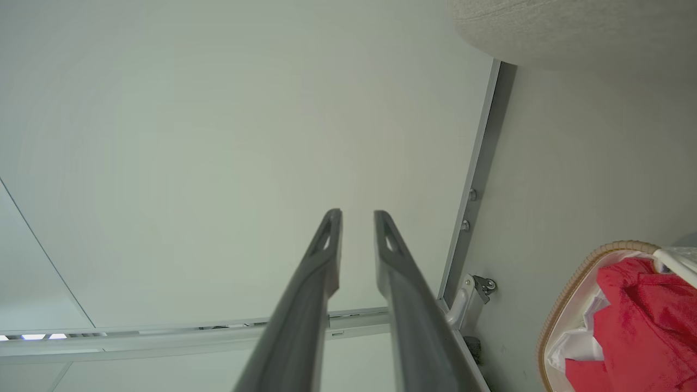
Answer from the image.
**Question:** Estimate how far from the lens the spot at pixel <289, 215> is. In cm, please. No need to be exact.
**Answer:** Somewhere near 73 cm.

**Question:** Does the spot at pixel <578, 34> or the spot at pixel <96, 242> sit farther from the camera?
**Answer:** The spot at pixel <96, 242> is the more distant one.

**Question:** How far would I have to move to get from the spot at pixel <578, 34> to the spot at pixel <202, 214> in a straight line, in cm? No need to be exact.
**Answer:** Close to 77 cm.

